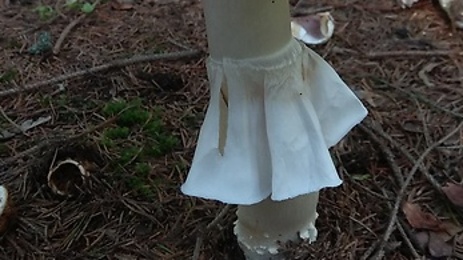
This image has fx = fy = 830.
- Planning a pinch grasp on the mushroom base near (275, 227): how wide is it (inches)?
- Around 0.7in, I'd say.
- Figure out the length of the mushroom base near (275, 227). Report lengths in inches.
- Around 1.0in, longest side.
- Please compute the straight-line distance between the mushroom base near (275, 227) and the mushroom stem near (266, 118). Report lengths in inches.
- Around 1.4in, point to point.
